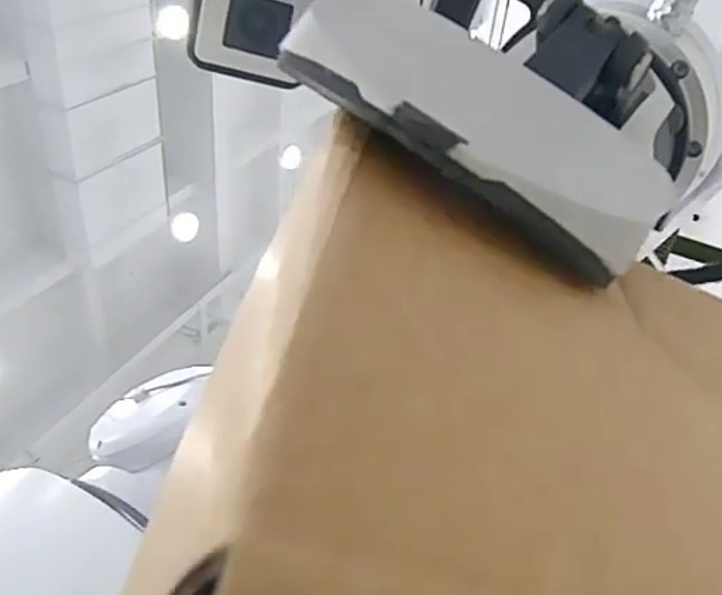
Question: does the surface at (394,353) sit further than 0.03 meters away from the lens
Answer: Yes.

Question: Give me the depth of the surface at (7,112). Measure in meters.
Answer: Depth: 4.294 meters.

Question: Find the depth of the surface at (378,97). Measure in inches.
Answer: 3.6 inches or so.

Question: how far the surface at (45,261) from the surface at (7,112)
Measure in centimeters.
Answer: Close to 90.9 centimeters.

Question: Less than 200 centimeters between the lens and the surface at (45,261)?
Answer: No.

